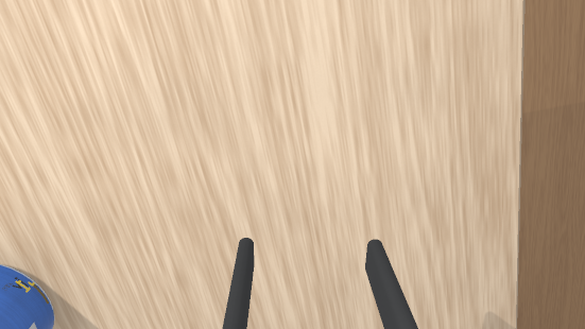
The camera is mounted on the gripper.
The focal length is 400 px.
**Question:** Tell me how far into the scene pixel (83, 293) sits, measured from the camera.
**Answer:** 261 millimeters.

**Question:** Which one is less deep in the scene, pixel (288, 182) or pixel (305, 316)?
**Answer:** Pixel (288, 182).

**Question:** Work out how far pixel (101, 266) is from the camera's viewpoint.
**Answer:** 254 millimeters.

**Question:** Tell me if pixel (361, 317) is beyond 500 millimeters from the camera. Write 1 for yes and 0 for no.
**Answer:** 0

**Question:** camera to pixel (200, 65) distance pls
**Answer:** 208 millimeters.

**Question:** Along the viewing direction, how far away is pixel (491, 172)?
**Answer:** 234 millimeters.

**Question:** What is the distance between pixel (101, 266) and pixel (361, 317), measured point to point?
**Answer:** 173 millimeters.

